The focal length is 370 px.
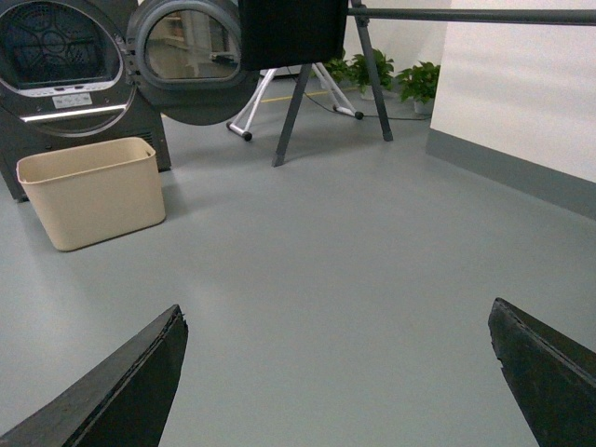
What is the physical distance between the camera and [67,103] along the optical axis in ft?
4.441

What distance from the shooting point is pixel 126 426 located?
2.84 inches

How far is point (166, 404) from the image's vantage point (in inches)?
3.44

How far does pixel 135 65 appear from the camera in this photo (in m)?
1.353

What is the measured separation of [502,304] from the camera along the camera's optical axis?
0.094 meters

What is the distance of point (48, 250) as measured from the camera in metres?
1.105

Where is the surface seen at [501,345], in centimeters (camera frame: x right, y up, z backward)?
(5.2, -3.0, -9.4)

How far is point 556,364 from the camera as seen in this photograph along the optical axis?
76 millimetres

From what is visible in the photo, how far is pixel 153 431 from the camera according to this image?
82mm

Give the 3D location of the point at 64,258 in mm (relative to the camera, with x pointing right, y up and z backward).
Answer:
(-682, -89, -1072)

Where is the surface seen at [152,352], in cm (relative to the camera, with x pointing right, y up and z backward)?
(-3.2, -2.7, -8.0)

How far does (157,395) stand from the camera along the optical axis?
8.3 cm
